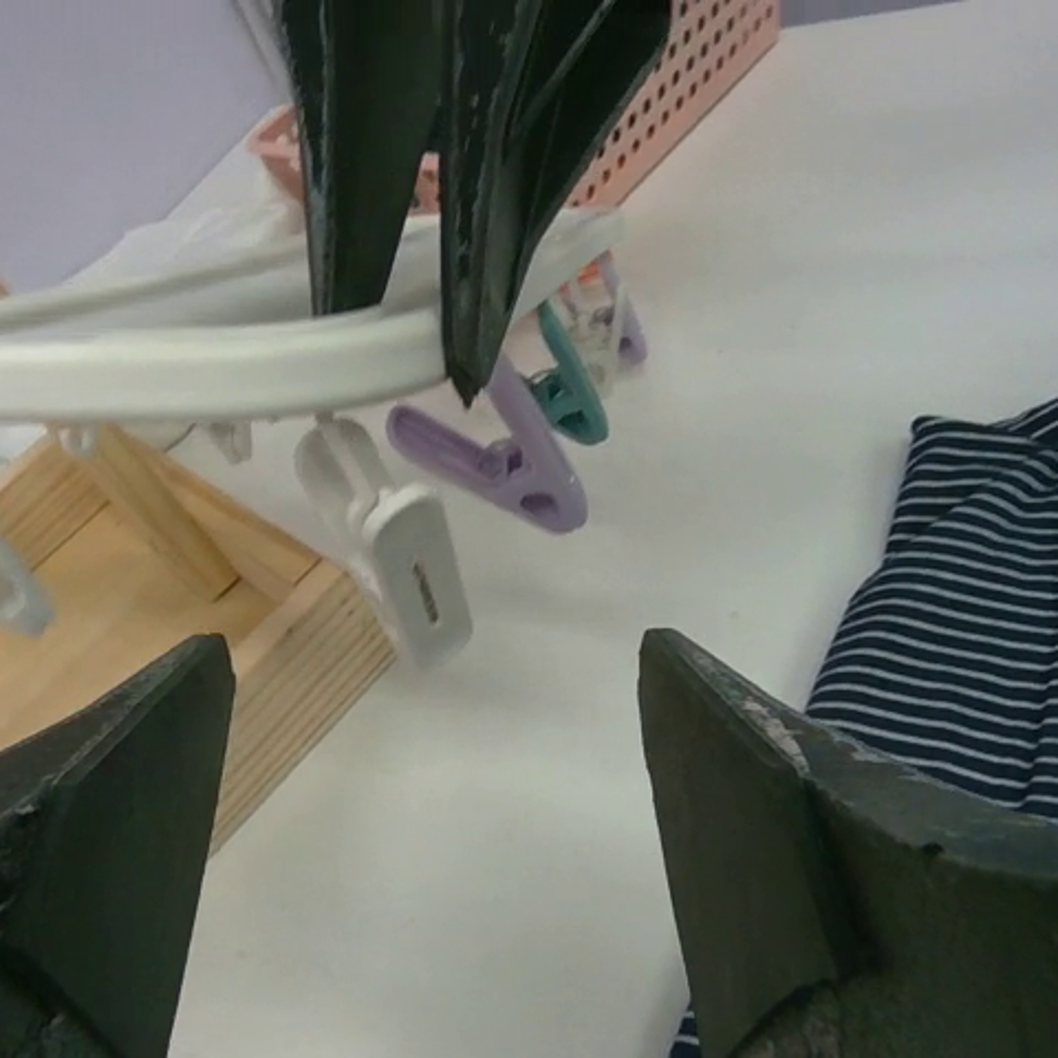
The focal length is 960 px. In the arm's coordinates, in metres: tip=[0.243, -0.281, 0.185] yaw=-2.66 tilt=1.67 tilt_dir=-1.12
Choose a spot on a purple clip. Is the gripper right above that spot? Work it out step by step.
Purple clip: pixel (519, 472)
Spot straight below the gripper: (681, 1012)
Error right in the image: about 0.005 m, after correcting for the viewing angle (in raw pixels, the point is left of the landing spot)
Error up in the image: about 0.080 m
Image right, in the arm's axes = (cos(yaw), sin(yaw)) = (cos(-2.66), sin(-2.66)) = (-0.886, -0.463)
Image up, in the arm's axes = (-sin(yaw), cos(yaw)) = (0.463, -0.886)
Move = error right * image right + error up * image up = 0.005 * (-0.886, -0.463) + 0.080 * (0.463, -0.886) = (0.033, -0.073) m
New position = tip + move = (0.243, -0.281) + (0.033, -0.073) = (0.276, -0.354) m
Distance to move = sqrt(0.033^2 + (-0.073)^2) = 0.080 m
Lined up (within 0.02 m)? 0.080 >= 0.02, so no
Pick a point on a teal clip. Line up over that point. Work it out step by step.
Teal clip: pixel (565, 391)
Spot straight below the gripper: (681, 1012)
Error right in the image: about 0.015 m, after correcting for the viewing angle (in raw pixels, the point is left of the landing spot)
Error up in the image: about 0.134 m
Image right, in the arm's axes = (cos(yaw), sin(yaw)) = (cos(-2.66), sin(-2.66)) = (-0.886, -0.463)
Image up, in the arm's axes = (-sin(yaw), cos(yaw)) = (0.463, -0.886)
Move = error right * image right + error up * image up = 0.015 * (-0.886, -0.463) + 0.134 * (0.463, -0.886) = (0.049, -0.126) m
New position = tip + move = (0.243, -0.281) + (0.049, -0.126) = (0.292, -0.407) m
Distance to move = sqrt(0.049^2 + (-0.126)^2) = 0.135 m
Lined up already (within 0.02 m)? 0.135 >= 0.02, so no
